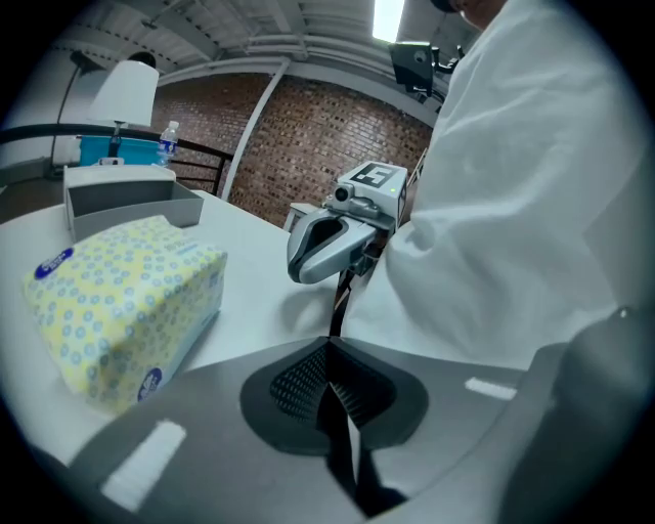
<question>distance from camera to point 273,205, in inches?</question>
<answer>I'd say 77 inches.</answer>
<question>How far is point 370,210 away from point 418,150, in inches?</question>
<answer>85 inches or so.</answer>
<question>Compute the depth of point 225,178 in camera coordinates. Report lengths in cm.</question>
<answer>It's roughly 180 centimeters from the lens.</answer>
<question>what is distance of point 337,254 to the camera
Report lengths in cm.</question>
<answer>Somewhere near 13 centimeters.</answer>
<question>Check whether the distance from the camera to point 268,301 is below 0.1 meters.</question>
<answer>no</answer>
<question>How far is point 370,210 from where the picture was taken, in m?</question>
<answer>The camera is 0.16 meters from point 370,210.</answer>
